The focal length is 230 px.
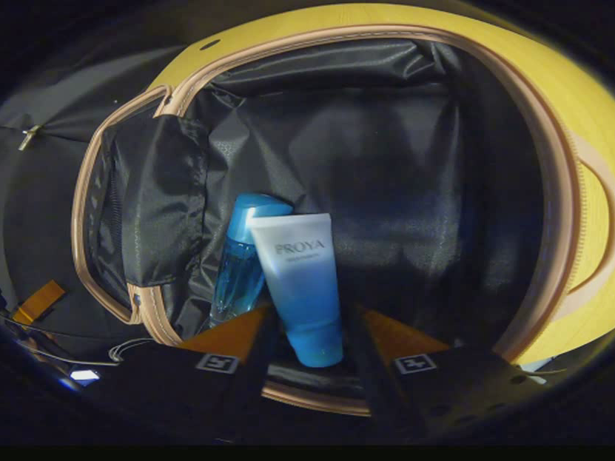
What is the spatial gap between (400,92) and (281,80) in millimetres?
105

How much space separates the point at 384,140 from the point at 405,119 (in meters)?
0.030

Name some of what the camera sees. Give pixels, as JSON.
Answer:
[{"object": "white-to-blue tube", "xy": [303, 285]}, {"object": "blue bottle", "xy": [243, 263]}]

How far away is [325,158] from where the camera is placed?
0.162 meters

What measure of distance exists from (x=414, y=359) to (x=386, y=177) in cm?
13.1

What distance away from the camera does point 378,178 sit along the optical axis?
0.493ft

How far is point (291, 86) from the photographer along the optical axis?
0.165 m

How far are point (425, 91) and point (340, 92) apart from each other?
7.7 centimetres

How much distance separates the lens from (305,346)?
0.429ft

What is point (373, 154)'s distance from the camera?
0.151 meters

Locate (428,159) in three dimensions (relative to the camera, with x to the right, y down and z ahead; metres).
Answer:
(0.087, -0.059, 0.137)

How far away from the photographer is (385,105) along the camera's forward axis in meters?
0.144

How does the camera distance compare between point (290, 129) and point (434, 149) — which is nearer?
point (434, 149)

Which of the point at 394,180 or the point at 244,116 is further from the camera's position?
the point at 244,116

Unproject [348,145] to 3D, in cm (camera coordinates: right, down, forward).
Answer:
(3.1, -7.3, 15.6)

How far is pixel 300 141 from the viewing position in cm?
16.8

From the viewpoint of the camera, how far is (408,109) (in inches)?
5.41
